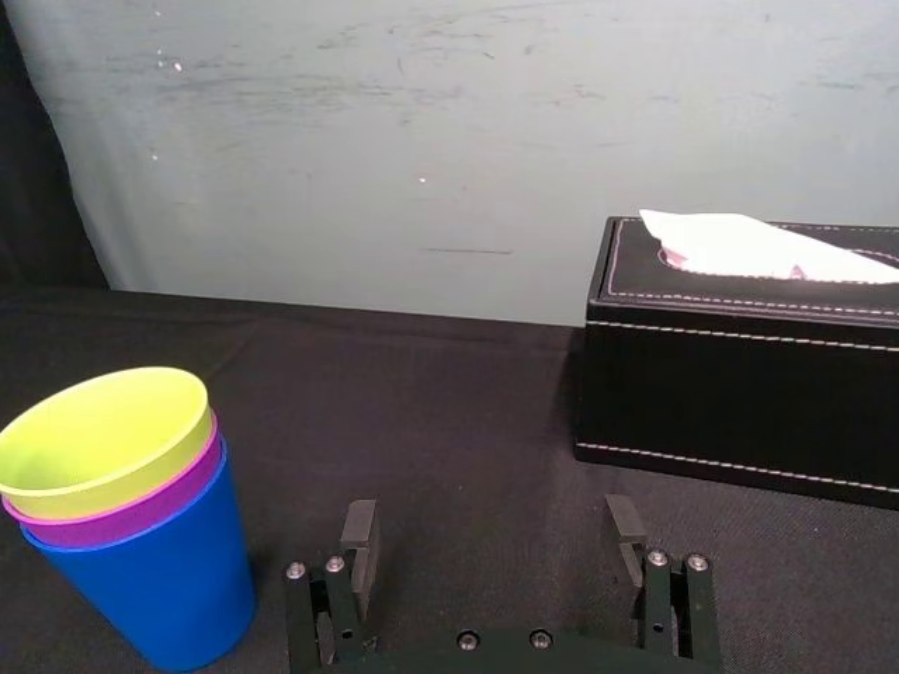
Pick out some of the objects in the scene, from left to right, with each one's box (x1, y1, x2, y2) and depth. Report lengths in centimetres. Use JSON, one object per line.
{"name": "yellow plastic cup", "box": [0, 366, 212, 520], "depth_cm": 20.1}
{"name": "pink plastic cup", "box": [3, 416, 222, 548], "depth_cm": 16.6}
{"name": "blue plastic cup", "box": [22, 441, 256, 671], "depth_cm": 18.3}
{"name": "black leather tissue box", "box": [576, 218, 899, 510], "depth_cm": 24.0}
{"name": "white tissue", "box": [641, 209, 899, 284], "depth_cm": 27.2}

